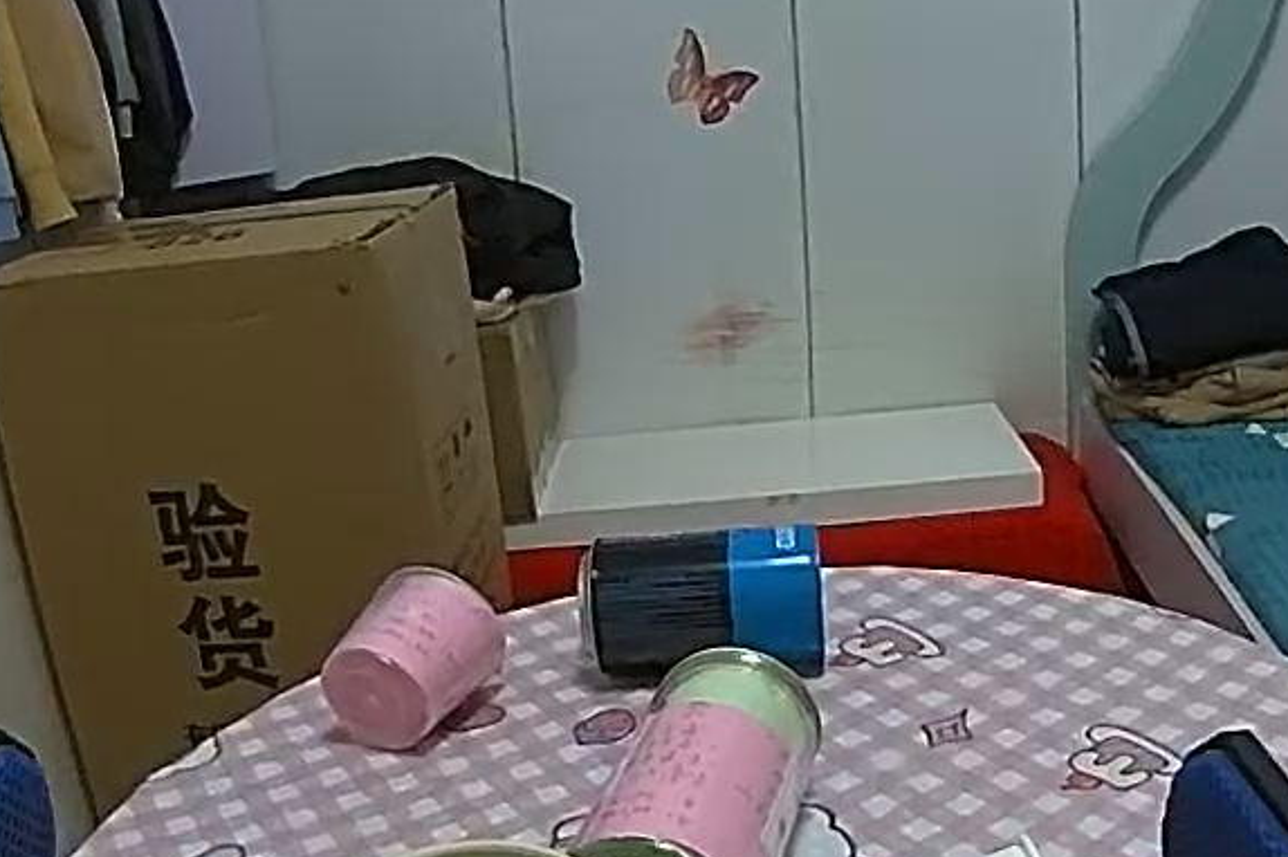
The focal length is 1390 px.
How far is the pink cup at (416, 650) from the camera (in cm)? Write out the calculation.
Real span ≈ 8.9 cm
Opposite edges: (337, 721), (481, 593)
Apparent span = √((481 - 337)² + (721 - 593)²) = 193 px
Depth = focal length · real span / apparent span = 1390 · 8.9 / 193 = 64.1 cm
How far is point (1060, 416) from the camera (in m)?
1.953
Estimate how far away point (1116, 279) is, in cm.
174.7
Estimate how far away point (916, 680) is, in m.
0.617
